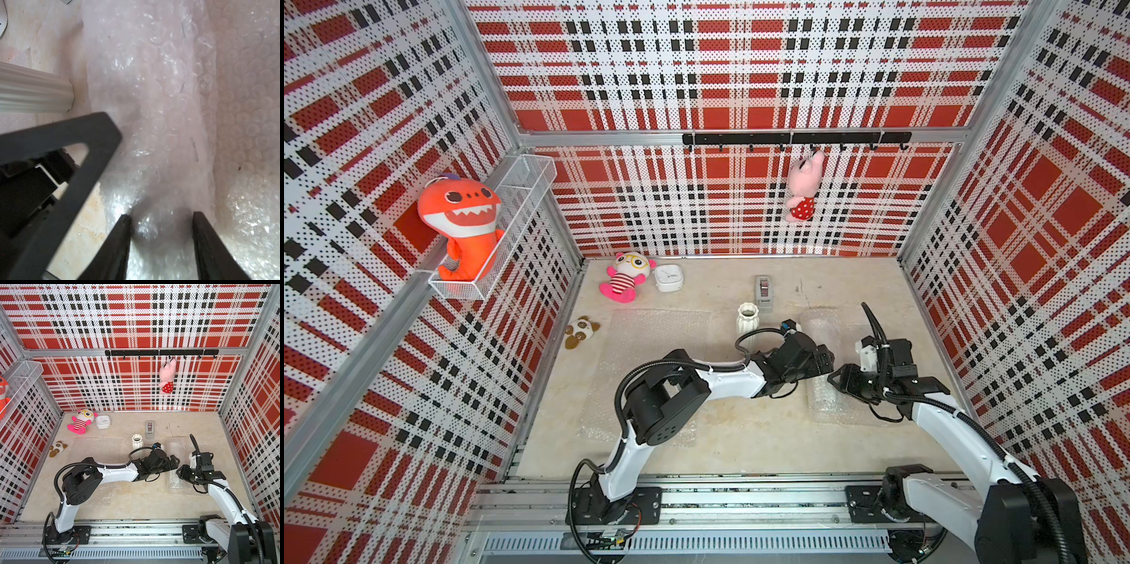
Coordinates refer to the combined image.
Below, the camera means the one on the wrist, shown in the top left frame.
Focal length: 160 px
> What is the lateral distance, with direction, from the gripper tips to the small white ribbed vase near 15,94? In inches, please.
left by 7.2 inches
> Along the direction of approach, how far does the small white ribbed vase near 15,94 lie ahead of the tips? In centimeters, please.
about 13.3 centimeters
